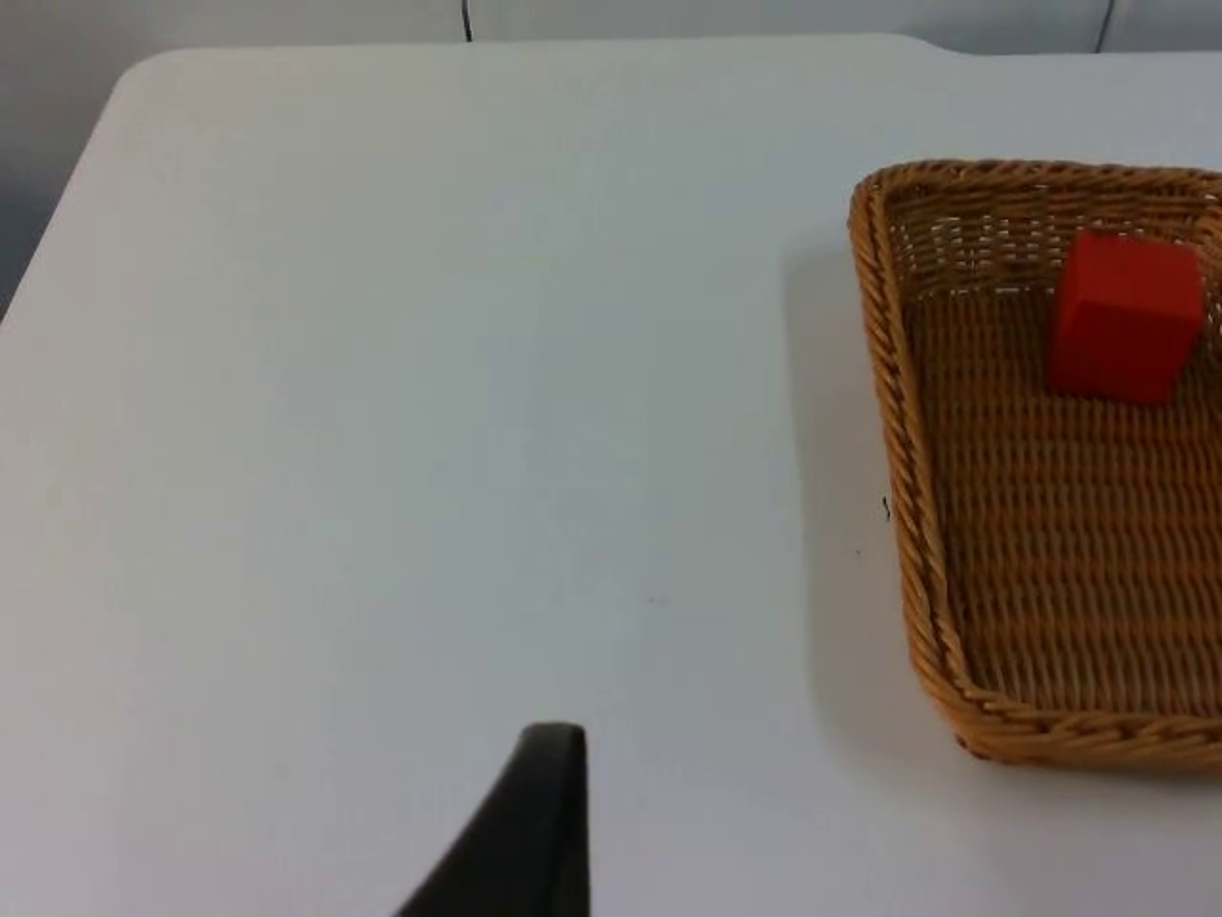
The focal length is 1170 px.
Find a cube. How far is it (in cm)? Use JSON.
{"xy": [1127, 316], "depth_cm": 47.3}
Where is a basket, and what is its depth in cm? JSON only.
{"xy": [898, 440], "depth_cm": 43.5}
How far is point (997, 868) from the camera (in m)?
0.397
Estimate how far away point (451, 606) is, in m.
0.467
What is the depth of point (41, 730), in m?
0.435
